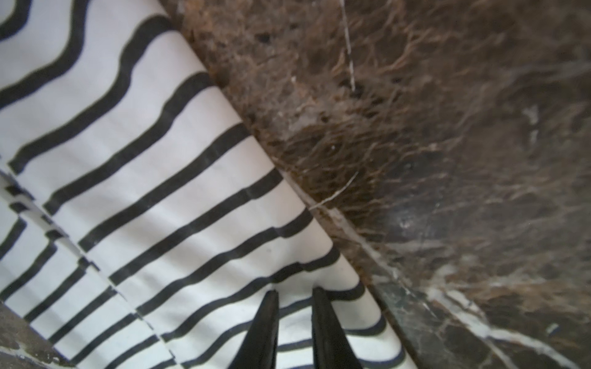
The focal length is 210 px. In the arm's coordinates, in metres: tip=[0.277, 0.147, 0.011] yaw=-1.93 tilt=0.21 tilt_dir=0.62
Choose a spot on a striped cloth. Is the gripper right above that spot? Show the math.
Striped cloth: at (157, 223)
Going straight down, the gripper lands at: (295, 301)
Error right in the image ≈ -0.056 m
Error up in the image ≈ 0.036 m
Image right, in the arm's axes = (cos(yaw), sin(yaw)) = (cos(-1.93), sin(-1.93)) = (-0.352, -0.936)
Image up, in the arm's axes = (-sin(yaw), cos(yaw)) = (0.936, -0.352)
Move = error right * image right + error up * image up = -0.056 * (-0.352, -0.936) + 0.036 * (0.936, -0.352) = (0.053, 0.040) m
Goal = tip + move = (0.277, 0.147) + (0.053, 0.040) = (0.330, 0.187) m
Distance to move = sqrt(0.053^2 + 0.040^2) = 0.066 m
Lined up (within 0.02 m)? 0.066 >= 0.02, so no
